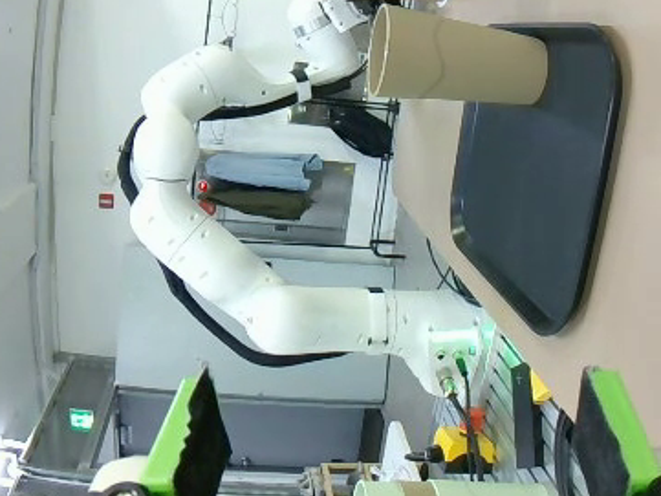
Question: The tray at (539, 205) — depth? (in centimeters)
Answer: 58 centimeters

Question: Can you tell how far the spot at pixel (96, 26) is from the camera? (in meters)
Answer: 4.01 meters

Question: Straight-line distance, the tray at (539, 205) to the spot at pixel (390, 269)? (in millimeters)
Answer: 4014 millimeters

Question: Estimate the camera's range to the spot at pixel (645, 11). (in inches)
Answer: 16 inches

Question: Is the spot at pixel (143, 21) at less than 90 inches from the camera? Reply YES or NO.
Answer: NO

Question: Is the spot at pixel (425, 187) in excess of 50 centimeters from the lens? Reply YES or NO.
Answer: YES

